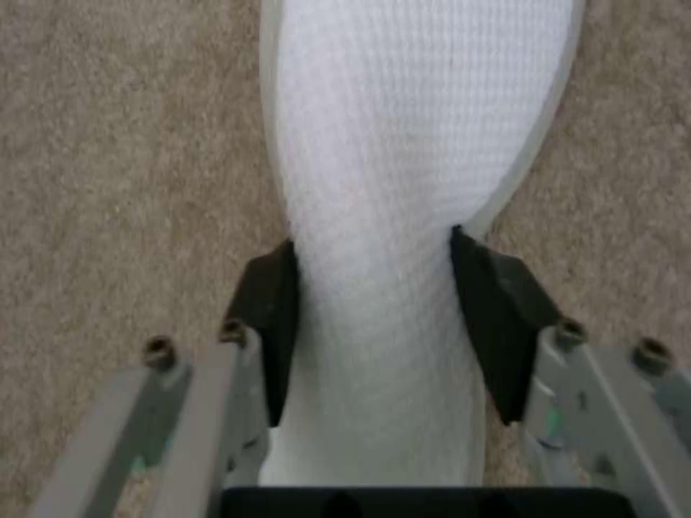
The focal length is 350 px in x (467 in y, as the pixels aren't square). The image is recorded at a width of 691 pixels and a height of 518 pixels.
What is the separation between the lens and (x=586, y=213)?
4.83 inches

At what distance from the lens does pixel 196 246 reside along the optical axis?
131mm

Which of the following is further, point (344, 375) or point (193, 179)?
point (193, 179)

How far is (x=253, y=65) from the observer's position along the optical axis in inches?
5.44

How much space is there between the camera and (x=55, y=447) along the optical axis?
126 millimetres

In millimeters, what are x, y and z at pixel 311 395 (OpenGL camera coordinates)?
(-12, -34, -114)

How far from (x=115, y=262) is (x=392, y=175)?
10.7cm

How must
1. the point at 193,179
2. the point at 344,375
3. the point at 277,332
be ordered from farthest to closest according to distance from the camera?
the point at 193,179
the point at 344,375
the point at 277,332

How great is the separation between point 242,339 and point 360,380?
0.044m

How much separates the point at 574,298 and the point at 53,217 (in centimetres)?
19.7

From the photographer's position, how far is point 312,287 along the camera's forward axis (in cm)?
11.4

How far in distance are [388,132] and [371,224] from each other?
2.3 centimetres

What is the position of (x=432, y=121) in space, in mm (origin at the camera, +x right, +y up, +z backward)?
(29, 35, -118)

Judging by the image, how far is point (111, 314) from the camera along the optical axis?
0.131 m

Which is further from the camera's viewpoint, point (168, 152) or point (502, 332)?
point (168, 152)

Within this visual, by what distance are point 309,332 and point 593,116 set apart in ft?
0.383

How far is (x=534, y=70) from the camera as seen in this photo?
0.414ft

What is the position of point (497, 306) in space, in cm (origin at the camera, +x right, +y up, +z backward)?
(4.0, -0.9, -9.3)

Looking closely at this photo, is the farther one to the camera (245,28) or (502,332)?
(245,28)

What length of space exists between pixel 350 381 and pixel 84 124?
13.2 centimetres

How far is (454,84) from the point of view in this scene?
0.120 metres

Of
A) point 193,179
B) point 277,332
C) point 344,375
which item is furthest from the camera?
point 193,179

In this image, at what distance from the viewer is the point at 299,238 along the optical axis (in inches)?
4.55
